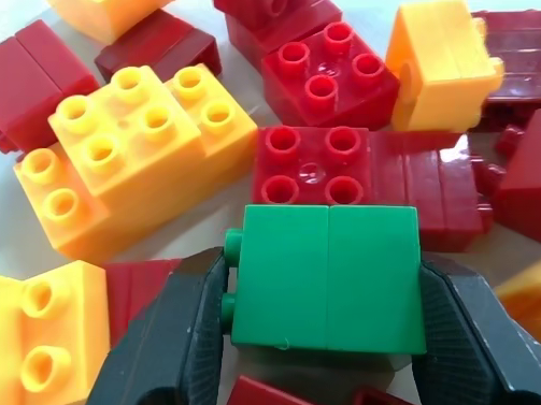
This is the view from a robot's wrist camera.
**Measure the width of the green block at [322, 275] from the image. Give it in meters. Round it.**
Around 0.04 m.

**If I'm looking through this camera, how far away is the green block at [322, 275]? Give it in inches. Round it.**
Around 4 in.

